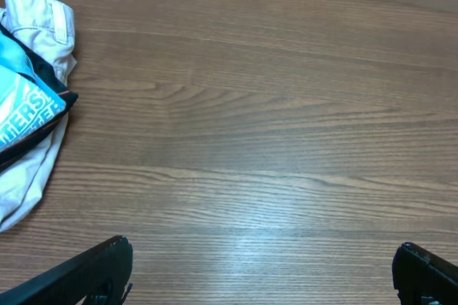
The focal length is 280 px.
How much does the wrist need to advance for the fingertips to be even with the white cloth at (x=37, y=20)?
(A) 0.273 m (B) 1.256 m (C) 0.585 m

(A)

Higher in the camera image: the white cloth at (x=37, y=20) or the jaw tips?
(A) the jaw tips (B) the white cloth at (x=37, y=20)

(B)

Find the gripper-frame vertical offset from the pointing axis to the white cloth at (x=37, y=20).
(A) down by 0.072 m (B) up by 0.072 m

(B)

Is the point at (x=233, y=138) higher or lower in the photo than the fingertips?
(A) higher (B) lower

(A)

